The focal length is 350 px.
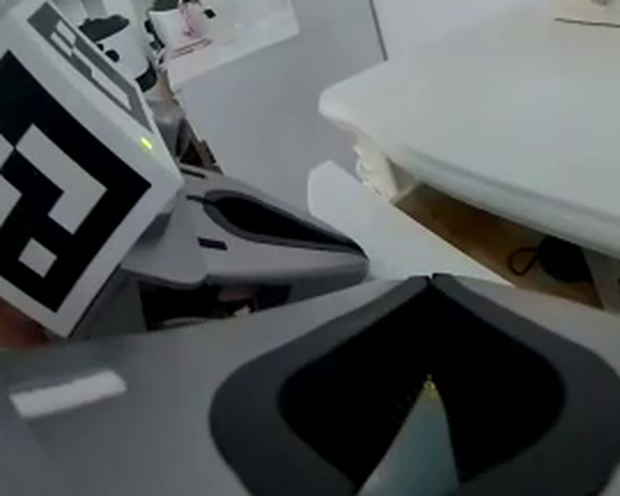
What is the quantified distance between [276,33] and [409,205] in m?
0.854

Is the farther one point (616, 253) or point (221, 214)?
point (221, 214)

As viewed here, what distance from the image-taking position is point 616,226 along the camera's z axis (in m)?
0.121

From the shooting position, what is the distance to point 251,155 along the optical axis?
97.3cm

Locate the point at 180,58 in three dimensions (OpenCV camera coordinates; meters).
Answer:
(-0.511, -0.629, 1.182)

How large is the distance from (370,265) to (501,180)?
8.7 centimetres

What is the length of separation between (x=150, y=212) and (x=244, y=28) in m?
1.414

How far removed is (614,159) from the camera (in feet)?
0.451

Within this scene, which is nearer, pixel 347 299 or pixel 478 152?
pixel 347 299

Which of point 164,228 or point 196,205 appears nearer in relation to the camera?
point 164,228

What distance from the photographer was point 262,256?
0.161m

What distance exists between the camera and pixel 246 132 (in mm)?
930

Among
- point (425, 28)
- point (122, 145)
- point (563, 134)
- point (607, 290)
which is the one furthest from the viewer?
point (425, 28)

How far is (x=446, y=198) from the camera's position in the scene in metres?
0.307

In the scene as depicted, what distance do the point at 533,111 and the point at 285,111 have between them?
0.819m

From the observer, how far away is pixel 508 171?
172 millimetres

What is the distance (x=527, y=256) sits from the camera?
27.8cm

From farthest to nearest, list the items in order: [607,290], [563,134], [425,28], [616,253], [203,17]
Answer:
[203,17], [425,28], [607,290], [563,134], [616,253]

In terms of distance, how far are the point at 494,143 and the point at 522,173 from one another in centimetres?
3.9

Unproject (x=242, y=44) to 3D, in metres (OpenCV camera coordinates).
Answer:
(-0.236, -0.569, 0.952)

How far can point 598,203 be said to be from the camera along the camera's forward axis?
0.423 feet

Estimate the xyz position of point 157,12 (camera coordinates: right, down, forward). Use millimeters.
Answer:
(-1040, -1295, 1867)

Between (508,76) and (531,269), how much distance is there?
6.93 inches
